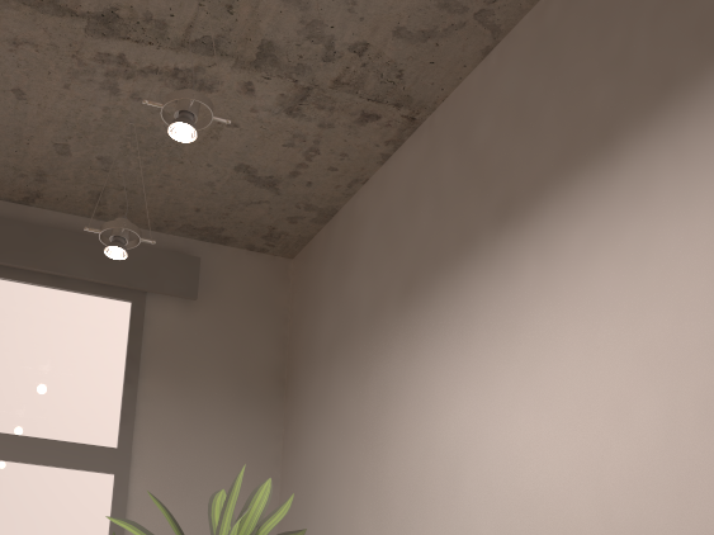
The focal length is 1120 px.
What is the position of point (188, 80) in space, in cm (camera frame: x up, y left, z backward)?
(56, 52, -351)

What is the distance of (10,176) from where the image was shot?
13.5 ft

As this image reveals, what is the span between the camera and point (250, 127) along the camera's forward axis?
375 centimetres

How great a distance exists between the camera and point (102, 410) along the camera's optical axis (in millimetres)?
4155

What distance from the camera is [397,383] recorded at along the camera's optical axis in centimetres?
348

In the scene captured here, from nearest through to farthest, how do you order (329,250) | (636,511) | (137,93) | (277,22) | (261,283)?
(636,511), (277,22), (137,93), (329,250), (261,283)

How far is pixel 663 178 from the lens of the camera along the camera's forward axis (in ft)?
7.92

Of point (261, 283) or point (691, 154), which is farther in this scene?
point (261, 283)

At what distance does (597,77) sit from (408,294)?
1027 mm

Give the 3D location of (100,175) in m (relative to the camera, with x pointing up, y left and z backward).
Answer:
(0.33, 0.92, -4.09)

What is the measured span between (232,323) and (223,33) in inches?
59.5

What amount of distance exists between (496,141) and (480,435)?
827 mm

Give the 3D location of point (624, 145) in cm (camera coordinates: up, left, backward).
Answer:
(27, -60, -258)

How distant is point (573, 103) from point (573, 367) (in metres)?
0.67

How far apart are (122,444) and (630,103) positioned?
237 cm

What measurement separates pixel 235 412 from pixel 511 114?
5.97ft

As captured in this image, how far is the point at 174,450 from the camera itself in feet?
13.8

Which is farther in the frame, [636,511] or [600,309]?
[600,309]

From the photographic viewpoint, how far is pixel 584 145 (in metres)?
2.74

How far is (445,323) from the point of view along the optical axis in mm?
3244

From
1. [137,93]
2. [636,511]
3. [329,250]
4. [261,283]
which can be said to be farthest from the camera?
[261,283]

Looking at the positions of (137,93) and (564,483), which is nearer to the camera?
(564,483)

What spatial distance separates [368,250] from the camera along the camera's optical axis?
3.93 meters
